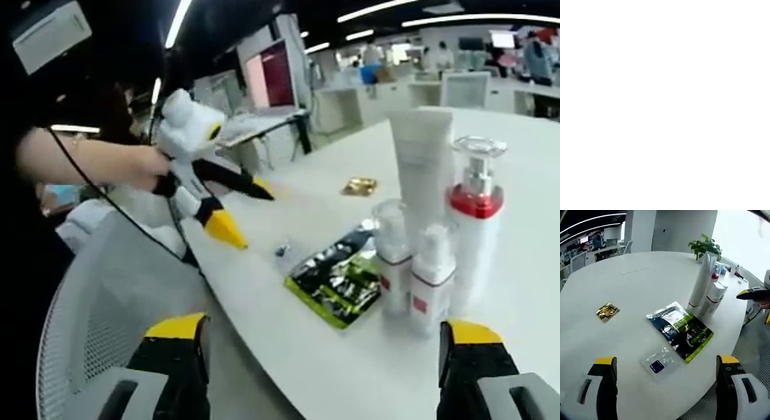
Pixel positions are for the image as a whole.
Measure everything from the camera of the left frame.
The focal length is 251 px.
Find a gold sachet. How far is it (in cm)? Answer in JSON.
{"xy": [358, 186], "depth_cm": 49.5}
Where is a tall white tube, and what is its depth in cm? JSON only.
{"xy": [421, 165], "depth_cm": 17.7}
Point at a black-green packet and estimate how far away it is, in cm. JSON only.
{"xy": [336, 272], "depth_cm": 30.0}
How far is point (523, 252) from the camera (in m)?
0.231
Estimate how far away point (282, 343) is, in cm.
22.7
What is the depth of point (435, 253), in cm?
14.8
